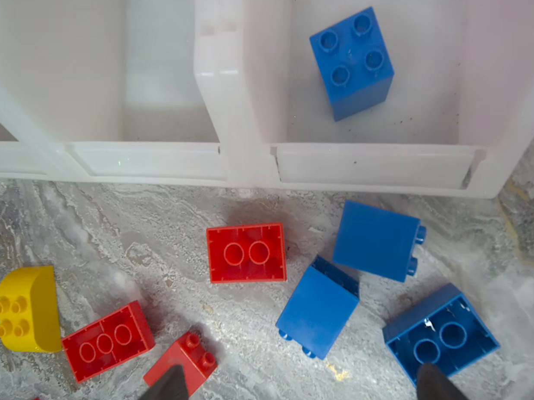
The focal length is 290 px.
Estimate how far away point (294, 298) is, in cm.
15.9
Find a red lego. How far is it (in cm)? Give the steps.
Pixel: (117, 337)
Edges: (97, 320), (118, 364)
Size in pixels = sqrt((118 - 97)**2 + (364 - 320)**2) = 49 px
Real size ~ 3.2 cm
Distance from the camera = focal length * real size / size in pixels = 290 * 3.2 / 49 = 18.9 cm
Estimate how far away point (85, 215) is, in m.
0.22
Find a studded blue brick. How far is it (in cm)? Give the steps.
Pixel: (324, 299)
Edges: (293, 293), (344, 325)
Size in pixels = sqrt((344 - 293)**2 + (325 - 293)**2) = 60 px
Real size ~ 3.1 cm
Distance from the camera = focal length * real size / size in pixels = 290 * 3.1 / 60 = 15.0 cm
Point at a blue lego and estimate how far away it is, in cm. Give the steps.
Pixel: (350, 48)
Edges: (321, 74), (387, 52)
Size in pixels = sqrt((387 - 321)**2 + (74 - 52)**2) = 70 px
Real size ~ 3.1 cm
Distance from the camera = focal length * real size / size in pixels = 290 * 3.1 / 70 = 12.8 cm
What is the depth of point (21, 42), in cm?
13.9
